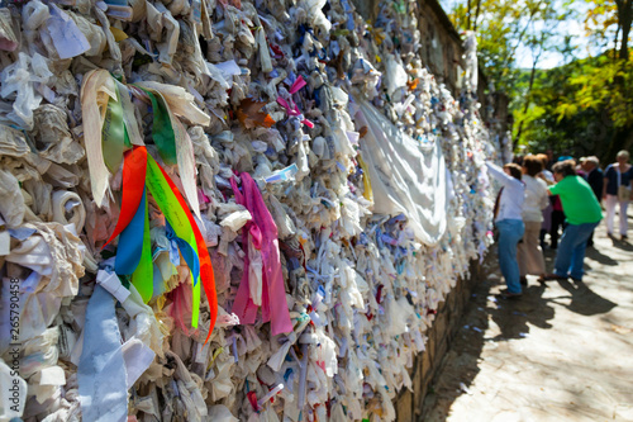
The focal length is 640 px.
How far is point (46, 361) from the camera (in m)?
1.078
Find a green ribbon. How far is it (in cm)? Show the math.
Location: (174, 221)
Edges: (151, 156), (196, 326)
Size in pixels = √((196 - 151)² + (326 - 156)²) = 176 px
Real size ≈ 35.9 cm
Distance from the camera = focal length × real size / size in pixels = 640 × 35.9 / 176 = 130.5 cm
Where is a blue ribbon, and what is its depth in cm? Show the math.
Location: (132, 241)
Edges: (122, 274), (144, 189)
Size in pixels = √((144 - 122)² + (274 - 189)²) = 88 px
Real size ≈ 17.0 cm
Distance from the camera = focal length × real size / size in pixels = 640 × 17.0 / 88 = 123.6 cm
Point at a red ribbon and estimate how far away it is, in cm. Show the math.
Location: (201, 256)
Edges: (160, 165), (210, 336)
Size in pixels = √((210 - 160)² + (336 - 165)²) = 178 px
Real size ≈ 38.0 cm
Distance from the camera = focal length × real size / size in pixels = 640 × 38.0 / 178 = 136.6 cm
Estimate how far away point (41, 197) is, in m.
1.113
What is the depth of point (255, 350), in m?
1.637
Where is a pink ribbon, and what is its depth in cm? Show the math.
Location: (270, 261)
Edges: (248, 174), (274, 335)
Size in pixels = √((274 - 248)² + (335 - 174)²) = 163 px
Real size ≈ 40.9 cm
Distance from the camera = focal length × real size / size in pixels = 640 × 40.9 / 163 = 160.6 cm
